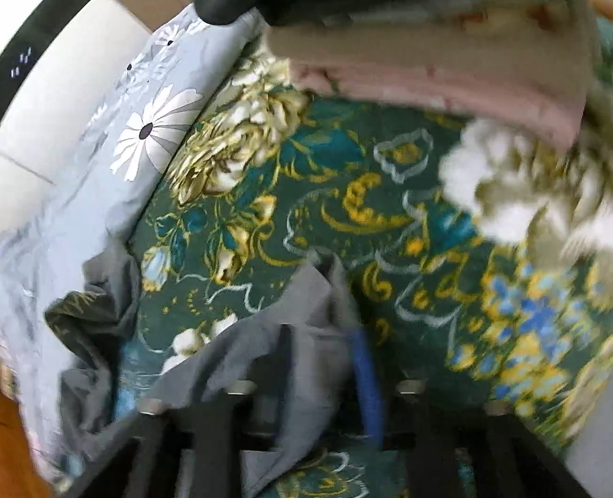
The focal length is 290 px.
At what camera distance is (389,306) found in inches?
7.93

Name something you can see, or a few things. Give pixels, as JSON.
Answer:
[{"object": "bunched grey sleeve", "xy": [305, 312]}]

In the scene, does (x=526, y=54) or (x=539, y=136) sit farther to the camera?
(x=539, y=136)

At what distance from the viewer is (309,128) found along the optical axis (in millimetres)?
295

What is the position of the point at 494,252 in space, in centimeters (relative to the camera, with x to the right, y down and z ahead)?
(13.3, 0.1, 17.6)

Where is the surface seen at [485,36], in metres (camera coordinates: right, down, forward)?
(0.130, -0.163, 0.142)

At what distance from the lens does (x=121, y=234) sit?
40.7cm

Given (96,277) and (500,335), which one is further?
(96,277)

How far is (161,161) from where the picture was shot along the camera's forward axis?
1.340 feet

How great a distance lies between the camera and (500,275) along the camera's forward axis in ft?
0.558

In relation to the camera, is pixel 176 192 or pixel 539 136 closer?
pixel 539 136

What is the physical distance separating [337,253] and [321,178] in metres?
0.077

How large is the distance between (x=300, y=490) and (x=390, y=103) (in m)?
0.367

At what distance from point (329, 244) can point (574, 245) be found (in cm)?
20.0

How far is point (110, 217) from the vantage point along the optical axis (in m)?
0.401

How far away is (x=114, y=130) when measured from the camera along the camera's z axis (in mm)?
522

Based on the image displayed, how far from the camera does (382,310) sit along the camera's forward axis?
0.203 m

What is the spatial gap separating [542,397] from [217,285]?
0.303m
